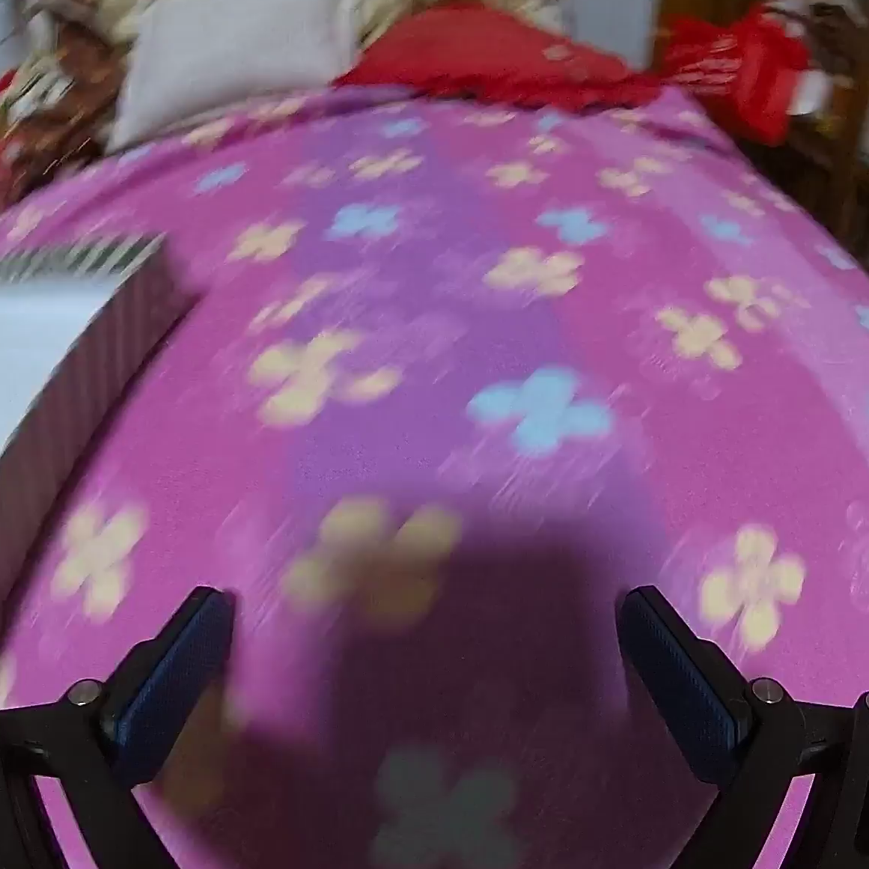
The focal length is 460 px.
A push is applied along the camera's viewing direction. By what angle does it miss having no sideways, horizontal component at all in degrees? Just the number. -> 35
